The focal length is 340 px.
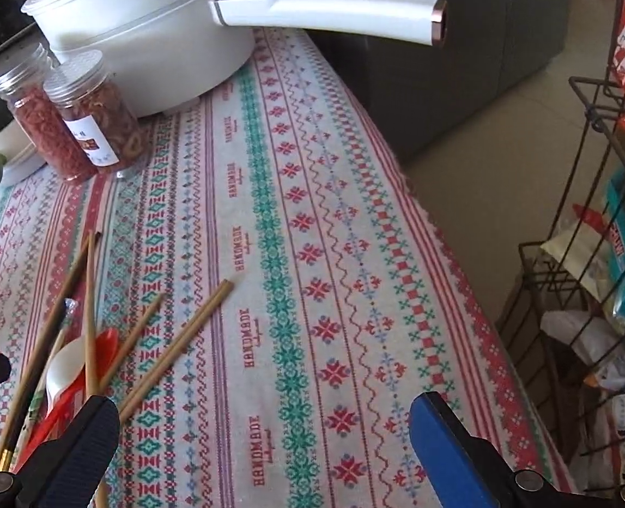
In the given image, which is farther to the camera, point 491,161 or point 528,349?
point 491,161

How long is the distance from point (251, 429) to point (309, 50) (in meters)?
0.41

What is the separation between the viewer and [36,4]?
26.2cm

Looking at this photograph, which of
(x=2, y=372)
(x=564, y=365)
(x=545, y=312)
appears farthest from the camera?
(x=545, y=312)

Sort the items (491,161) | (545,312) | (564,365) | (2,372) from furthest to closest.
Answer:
(491,161) → (545,312) → (564,365) → (2,372)

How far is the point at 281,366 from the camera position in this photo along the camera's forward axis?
0.23 meters

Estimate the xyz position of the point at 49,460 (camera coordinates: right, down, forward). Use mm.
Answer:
(-58, 46, 67)

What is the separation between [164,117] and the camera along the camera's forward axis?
1.308 ft

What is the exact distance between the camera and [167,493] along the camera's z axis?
0.620 feet

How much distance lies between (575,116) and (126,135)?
1034 mm

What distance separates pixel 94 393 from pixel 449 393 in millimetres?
218

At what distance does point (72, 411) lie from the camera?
22.1 cm

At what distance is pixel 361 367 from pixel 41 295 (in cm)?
27.1

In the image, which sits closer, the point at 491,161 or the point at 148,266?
the point at 148,266

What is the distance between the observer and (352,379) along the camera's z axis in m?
0.22

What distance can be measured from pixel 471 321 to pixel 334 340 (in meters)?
0.09

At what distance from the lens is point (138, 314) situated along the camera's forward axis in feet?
0.87

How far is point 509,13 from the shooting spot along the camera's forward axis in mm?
642

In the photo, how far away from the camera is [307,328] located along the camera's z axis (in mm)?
243

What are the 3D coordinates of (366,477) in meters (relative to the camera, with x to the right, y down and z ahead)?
(0.031, 0.115, 0.185)

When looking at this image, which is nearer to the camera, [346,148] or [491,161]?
[346,148]

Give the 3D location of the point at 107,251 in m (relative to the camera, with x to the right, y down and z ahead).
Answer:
(-0.170, -0.004, 0.303)

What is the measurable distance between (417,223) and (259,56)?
30.5 centimetres
